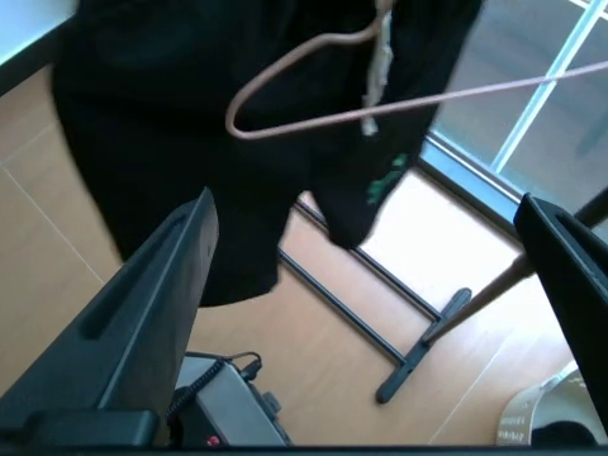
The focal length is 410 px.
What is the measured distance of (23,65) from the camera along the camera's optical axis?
163.2cm

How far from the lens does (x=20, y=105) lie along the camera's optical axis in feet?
5.268

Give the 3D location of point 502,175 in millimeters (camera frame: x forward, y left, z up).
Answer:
(1229, -617, 164)

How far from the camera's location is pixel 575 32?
735 millimetres

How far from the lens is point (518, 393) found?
107.1cm

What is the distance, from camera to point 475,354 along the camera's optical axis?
1125 mm

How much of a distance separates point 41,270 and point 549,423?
156.1 centimetres

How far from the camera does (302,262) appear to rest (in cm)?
127.2

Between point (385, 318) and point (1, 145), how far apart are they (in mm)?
1485

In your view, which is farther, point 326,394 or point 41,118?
point 41,118

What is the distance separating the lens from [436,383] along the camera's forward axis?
110.9cm

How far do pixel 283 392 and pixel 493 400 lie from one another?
57.6 cm

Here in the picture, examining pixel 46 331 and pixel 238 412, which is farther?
pixel 46 331

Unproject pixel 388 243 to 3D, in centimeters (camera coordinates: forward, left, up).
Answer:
(127.0, -26.5, -4.9)

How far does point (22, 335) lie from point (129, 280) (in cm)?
144.5

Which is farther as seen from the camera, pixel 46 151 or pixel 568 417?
pixel 46 151

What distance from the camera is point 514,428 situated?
0.867m

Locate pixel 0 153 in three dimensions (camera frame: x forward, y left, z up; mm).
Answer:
(1533, 1078, 265)

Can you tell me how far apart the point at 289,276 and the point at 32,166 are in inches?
39.64

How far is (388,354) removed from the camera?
1147 mm

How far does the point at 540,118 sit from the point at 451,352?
0.666 metres
